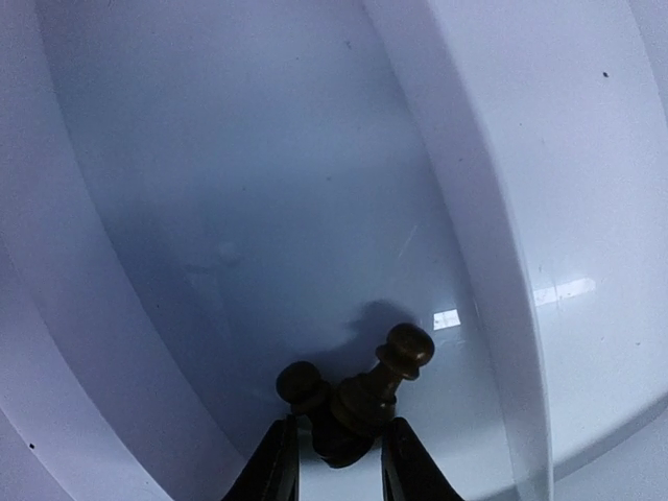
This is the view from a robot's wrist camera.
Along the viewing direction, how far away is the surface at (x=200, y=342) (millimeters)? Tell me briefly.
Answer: Approximately 88mm.
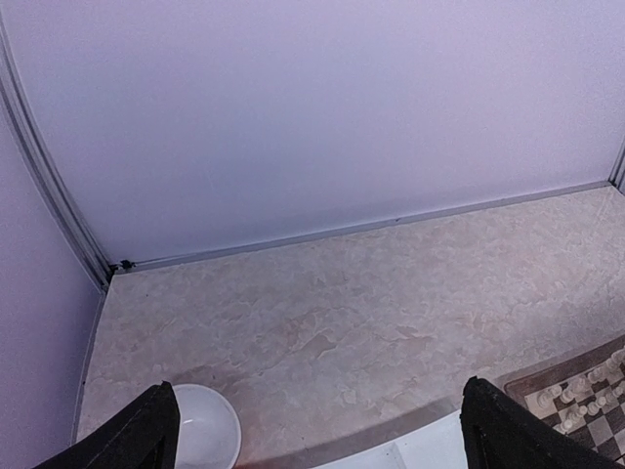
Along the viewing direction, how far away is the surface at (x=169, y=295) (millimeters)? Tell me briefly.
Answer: Approximately 495mm.
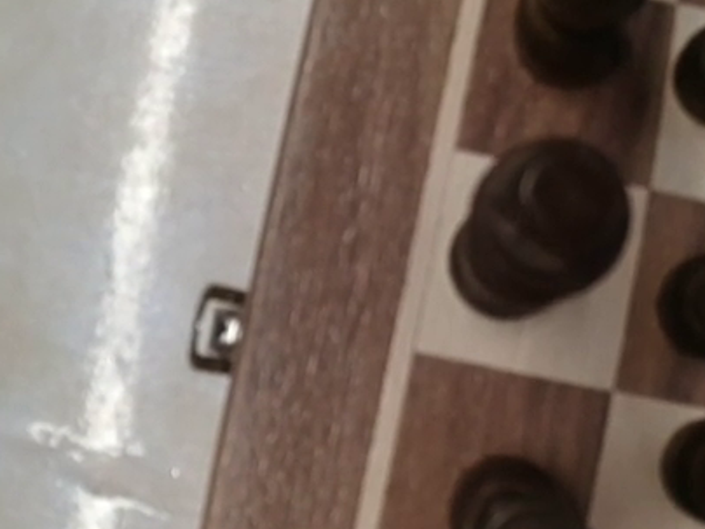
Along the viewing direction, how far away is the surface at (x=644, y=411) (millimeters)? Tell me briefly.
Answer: Approximately 124mm.
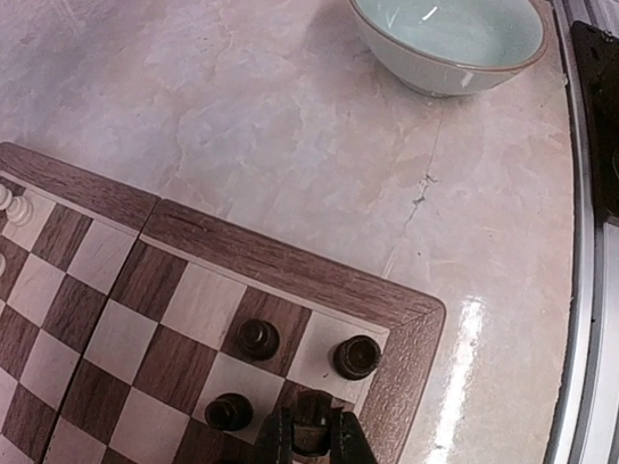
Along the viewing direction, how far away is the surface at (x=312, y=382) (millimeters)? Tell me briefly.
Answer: Approximately 153mm.
